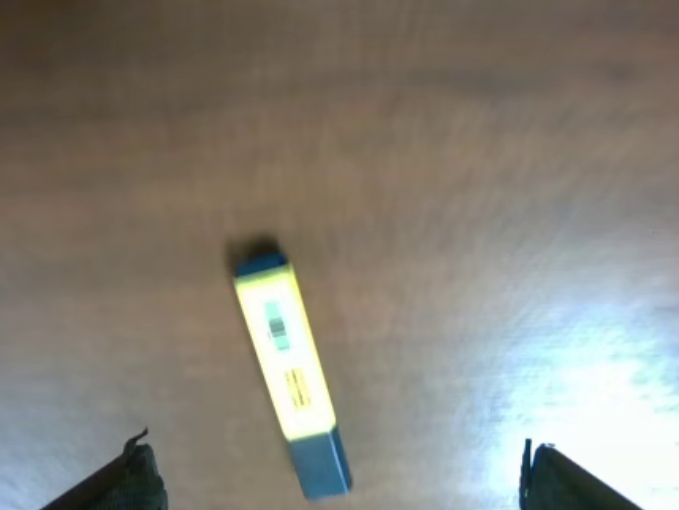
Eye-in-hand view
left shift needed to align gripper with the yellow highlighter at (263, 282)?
Yes
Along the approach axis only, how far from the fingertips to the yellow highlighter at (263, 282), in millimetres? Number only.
120
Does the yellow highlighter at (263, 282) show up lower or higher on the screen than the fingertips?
Higher
